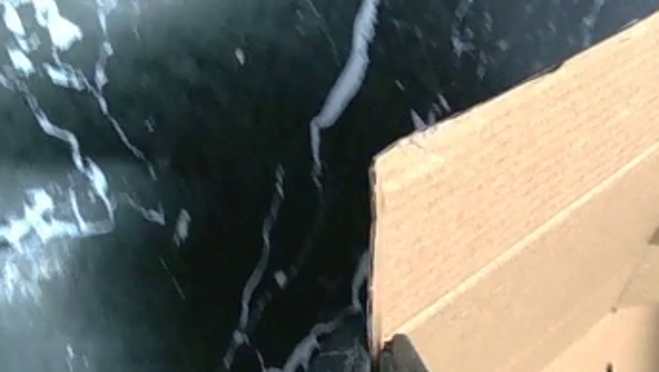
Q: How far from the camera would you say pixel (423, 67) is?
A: Approximately 0.247 metres
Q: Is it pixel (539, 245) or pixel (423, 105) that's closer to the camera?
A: Pixel (539, 245)
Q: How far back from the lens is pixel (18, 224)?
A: Approximately 0.181 metres
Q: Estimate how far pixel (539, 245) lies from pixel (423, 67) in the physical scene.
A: Approximately 0.069 metres
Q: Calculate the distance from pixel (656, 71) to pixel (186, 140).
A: Approximately 0.115 metres
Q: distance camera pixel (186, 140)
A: Approximately 0.202 metres
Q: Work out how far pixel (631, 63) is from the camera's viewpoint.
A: Approximately 0.185 metres
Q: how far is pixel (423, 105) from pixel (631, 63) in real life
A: Approximately 0.077 metres
